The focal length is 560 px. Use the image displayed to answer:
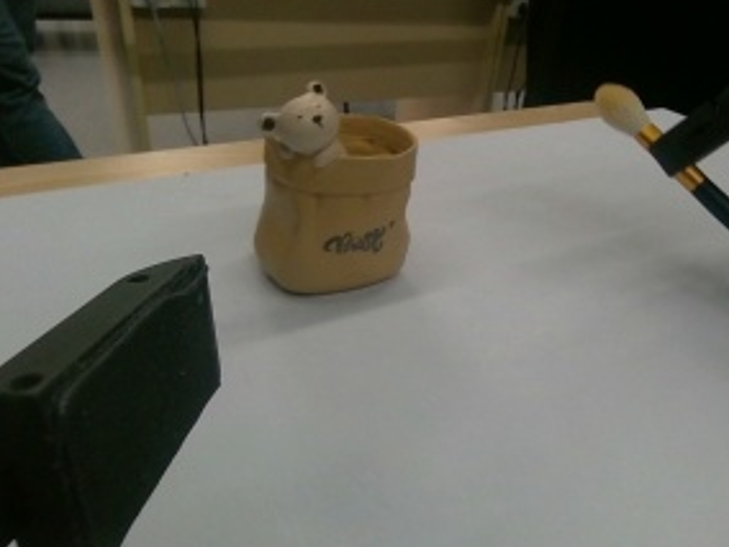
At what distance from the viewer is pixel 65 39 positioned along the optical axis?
3448 millimetres

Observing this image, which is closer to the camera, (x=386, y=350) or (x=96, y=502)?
(x=96, y=502)

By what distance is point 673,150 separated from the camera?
29.0 cm

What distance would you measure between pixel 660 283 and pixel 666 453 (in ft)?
0.466

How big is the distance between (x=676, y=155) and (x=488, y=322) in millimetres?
141

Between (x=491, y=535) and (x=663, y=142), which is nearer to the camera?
(x=491, y=535)

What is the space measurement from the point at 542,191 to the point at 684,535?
0.297 metres

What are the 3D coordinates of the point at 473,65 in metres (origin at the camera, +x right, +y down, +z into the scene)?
(0.386, -0.734, 1.926)

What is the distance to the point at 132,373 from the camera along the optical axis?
7.4 centimetres

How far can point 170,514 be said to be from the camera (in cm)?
19.5

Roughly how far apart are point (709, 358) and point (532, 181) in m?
0.221

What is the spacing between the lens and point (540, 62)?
153.1 cm

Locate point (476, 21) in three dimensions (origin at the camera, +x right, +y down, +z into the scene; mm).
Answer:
(378, -850, 1838)

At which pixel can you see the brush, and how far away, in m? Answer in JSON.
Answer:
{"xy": [709, 193], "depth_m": 0.293}

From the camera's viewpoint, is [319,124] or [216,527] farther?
[319,124]

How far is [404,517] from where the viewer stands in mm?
195

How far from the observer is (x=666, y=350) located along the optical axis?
10.82 inches

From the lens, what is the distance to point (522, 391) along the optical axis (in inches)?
9.72
